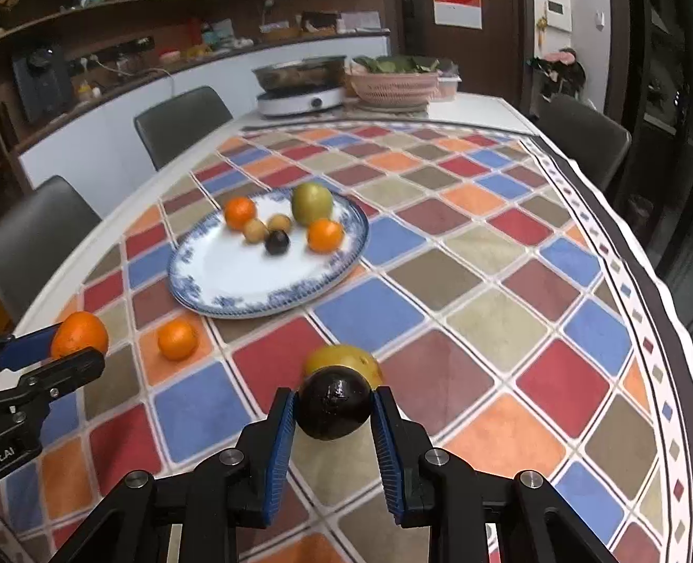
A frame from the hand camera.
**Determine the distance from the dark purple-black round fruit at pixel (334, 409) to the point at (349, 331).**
Approx. 14.6 centimeters.

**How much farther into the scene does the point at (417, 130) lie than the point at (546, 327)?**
Approx. 37.3 centimeters.

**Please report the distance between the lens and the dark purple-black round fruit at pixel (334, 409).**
Approx. 10.3 centimeters.

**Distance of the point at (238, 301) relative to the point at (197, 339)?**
Approx. 5.0 centimeters.

